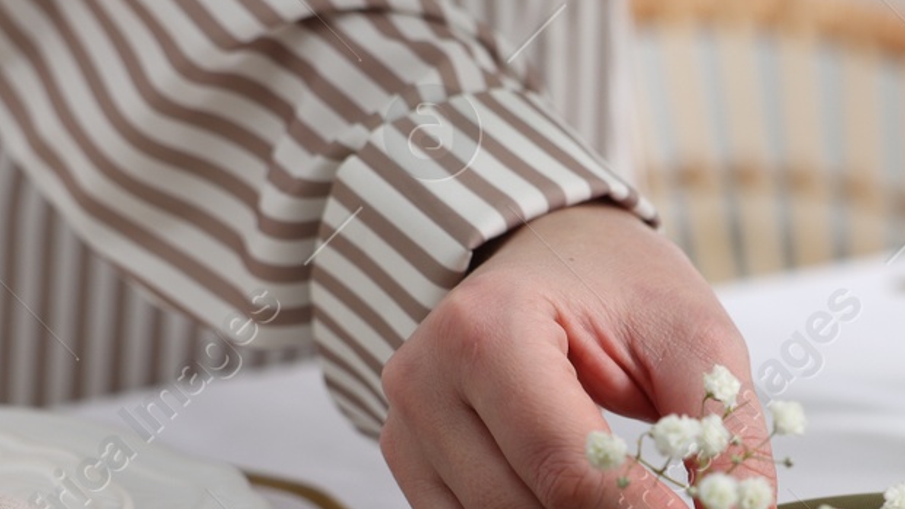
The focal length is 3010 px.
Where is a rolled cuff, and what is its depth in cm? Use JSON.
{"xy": [436, 222], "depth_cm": 83.1}
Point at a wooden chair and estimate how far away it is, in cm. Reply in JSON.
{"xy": [790, 118], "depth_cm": 252.1}
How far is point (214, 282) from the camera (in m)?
0.963
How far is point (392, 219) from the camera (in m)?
0.845
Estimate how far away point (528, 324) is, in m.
0.742
